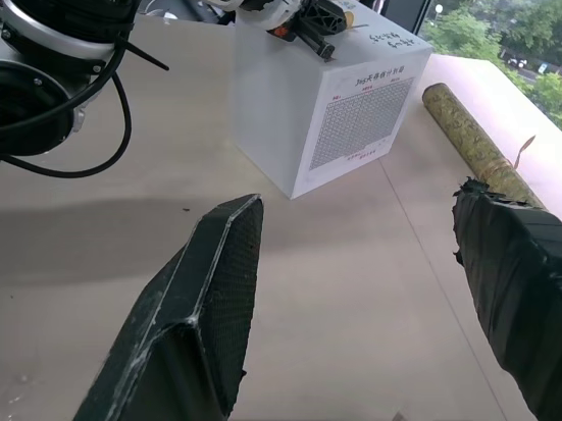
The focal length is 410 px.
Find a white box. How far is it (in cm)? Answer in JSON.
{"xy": [313, 119], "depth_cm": 34.6}
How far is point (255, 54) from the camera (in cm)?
35.9
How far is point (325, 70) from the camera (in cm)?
31.9
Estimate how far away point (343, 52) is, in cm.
35.0
